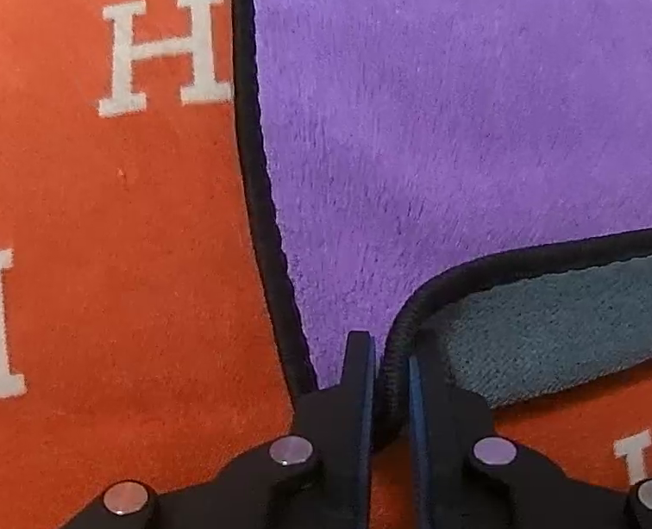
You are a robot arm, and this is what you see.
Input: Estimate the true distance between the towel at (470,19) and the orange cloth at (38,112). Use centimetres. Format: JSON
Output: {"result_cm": 15.7}
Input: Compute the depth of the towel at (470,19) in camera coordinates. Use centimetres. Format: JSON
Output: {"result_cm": 17.2}
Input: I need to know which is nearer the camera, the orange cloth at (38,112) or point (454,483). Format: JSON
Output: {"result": "point (454,483)"}
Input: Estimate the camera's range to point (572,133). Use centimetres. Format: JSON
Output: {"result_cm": 16.8}
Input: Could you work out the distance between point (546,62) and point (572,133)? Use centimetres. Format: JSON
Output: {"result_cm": 2.9}
